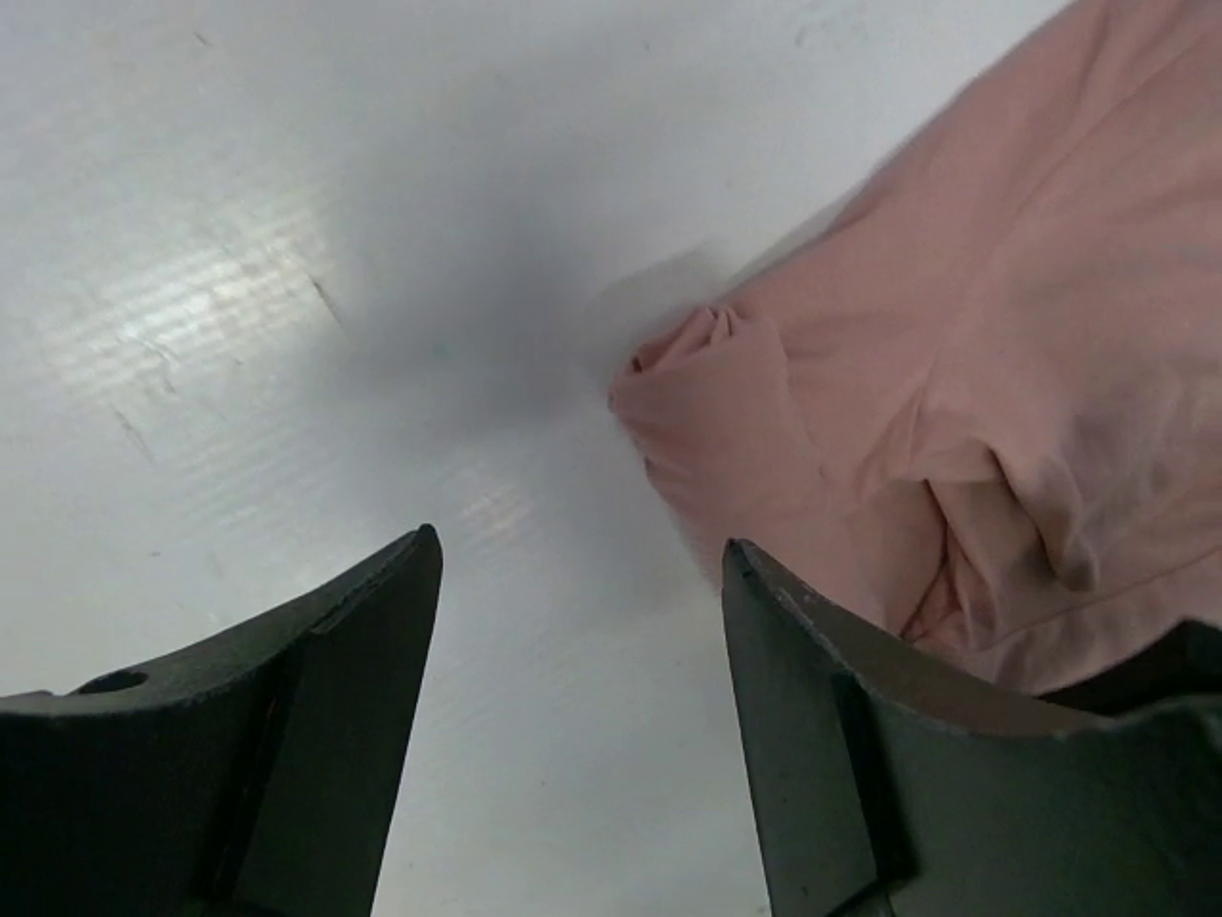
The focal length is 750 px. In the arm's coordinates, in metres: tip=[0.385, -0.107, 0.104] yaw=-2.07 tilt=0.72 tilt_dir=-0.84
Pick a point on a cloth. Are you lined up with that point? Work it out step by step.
Cloth: pixel (957, 409)
Where the gripper would land if it went straight down: (509, 459)
Gap right in the picture ≈ 0.161 m
Gap up in the picture ≈ 0.012 m
Picture right, in the arm's axes = (cos(yaw), sin(yaw)) = (cos(-2.07), sin(-2.07)) = (-0.479, -0.878)
Picture up, in the arm's axes = (-sin(yaw), cos(yaw)) = (0.878, -0.479)
Move = gap right × picture right + gap up × picture up = 0.161 × (-0.479, -0.878) + 0.012 × (0.878, -0.479) = (-0.067, -0.147) m
New position = tip + move = (0.385, -0.107) + (-0.067, -0.147) = (0.318, -0.254) m
Distance to move = √((-0.067)² + (-0.147)²) = 0.162 m
Lined up (within 0.02 m)? 0.162 ≥ 0.02, so no
